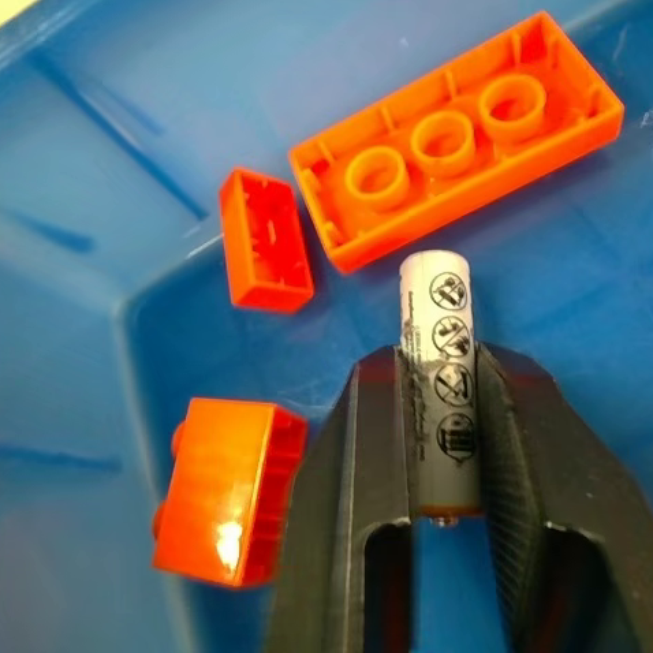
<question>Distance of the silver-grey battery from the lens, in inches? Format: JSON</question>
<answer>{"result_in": 3.8}</answer>
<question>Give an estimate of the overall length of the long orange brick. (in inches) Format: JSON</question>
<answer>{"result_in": 2.5}</answer>
